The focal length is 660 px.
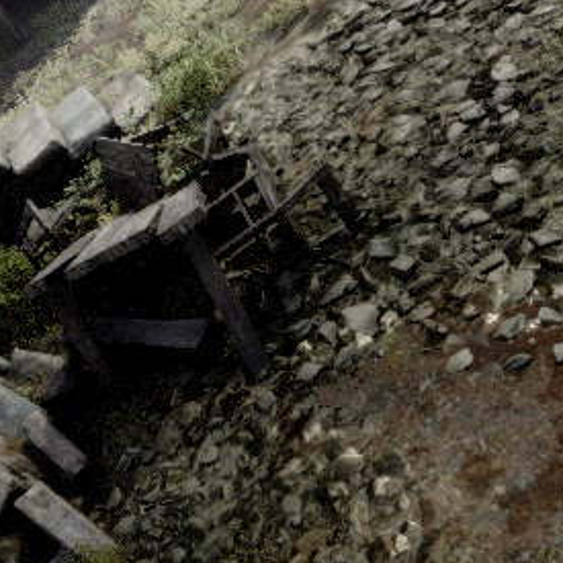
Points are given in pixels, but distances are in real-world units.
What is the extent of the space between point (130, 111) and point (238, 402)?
5998mm

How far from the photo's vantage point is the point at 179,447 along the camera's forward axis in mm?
4429

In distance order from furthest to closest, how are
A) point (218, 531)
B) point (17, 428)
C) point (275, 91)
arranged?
point (275, 91) → point (17, 428) → point (218, 531)

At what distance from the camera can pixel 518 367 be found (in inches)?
136

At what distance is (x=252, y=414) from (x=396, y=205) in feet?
6.07

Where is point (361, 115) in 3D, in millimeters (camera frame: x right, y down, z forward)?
(674, -1404, 5957)

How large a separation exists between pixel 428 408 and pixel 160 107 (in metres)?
6.51

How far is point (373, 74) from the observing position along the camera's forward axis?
20.7 ft

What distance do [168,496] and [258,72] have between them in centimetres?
523

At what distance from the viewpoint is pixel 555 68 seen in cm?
494

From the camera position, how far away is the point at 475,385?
139 inches

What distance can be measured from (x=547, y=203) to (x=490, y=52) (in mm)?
1851

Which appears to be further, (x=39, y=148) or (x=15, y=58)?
(x=15, y=58)

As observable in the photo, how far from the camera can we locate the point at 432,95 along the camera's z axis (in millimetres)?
5562

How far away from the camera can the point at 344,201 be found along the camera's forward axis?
4.87 m

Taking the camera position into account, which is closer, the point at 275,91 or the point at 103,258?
the point at 103,258

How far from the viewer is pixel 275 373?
14.5 feet

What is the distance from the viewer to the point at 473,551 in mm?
2945

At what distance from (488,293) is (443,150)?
4.95 ft

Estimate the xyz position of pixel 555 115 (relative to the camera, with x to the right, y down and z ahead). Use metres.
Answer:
(1.80, -1.07, 4.62)

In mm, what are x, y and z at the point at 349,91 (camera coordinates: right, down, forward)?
(597, -1702, 6291)

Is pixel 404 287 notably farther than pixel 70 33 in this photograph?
No

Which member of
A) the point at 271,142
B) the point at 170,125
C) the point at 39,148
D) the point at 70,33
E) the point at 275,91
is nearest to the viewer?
the point at 271,142
